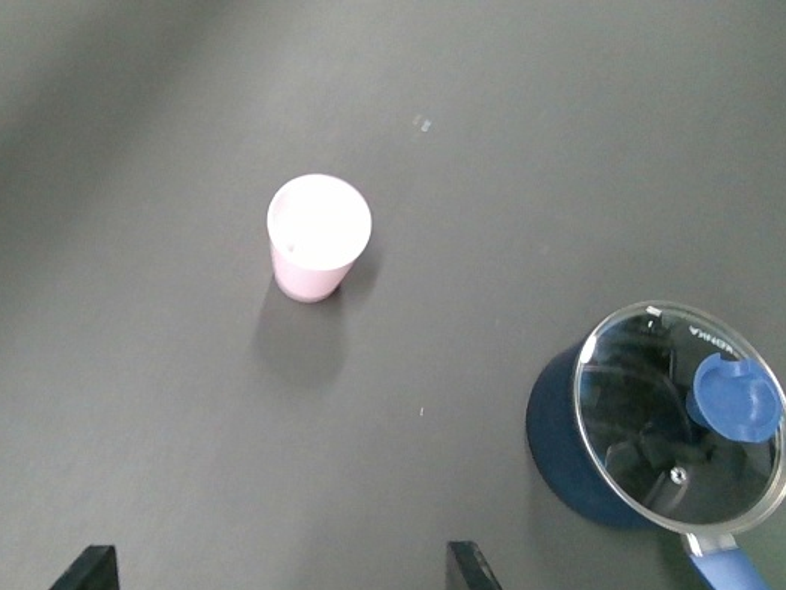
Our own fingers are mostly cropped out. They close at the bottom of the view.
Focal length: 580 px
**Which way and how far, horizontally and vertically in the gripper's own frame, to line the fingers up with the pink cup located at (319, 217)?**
right 0.8 centimeters, up 15.0 centimeters

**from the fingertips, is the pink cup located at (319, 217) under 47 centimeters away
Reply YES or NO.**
YES

